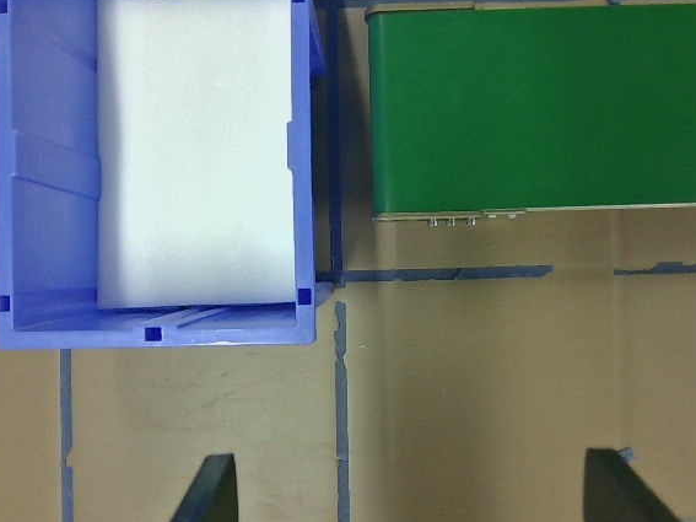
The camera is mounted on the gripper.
From this vantage point, how far off is point column 14, row 240?
=> approx. 14.9 inches
Camera distance of the bin at column 41, row 176?
=> approx. 15.8 inches
How far does the camera sit from the belt at column 556, row 107?
=> approx. 16.4 inches
Estimate, in the real 3D scene, the distance from the belt at column 556, row 107 to the bin at column 41, row 176.
=> approx. 14.7 inches
Can you tell how far point column 506, row 36 is from the camera?
=> approx. 16.5 inches
Between point column 661, row 168 and point column 572, row 361, how much farther out is the latter?
=> approx. 2.8 inches
Range to point column 158, row 428?
=> approx. 19.8 inches
Depth to point column 390, row 209, please.
=> approx. 16.6 inches
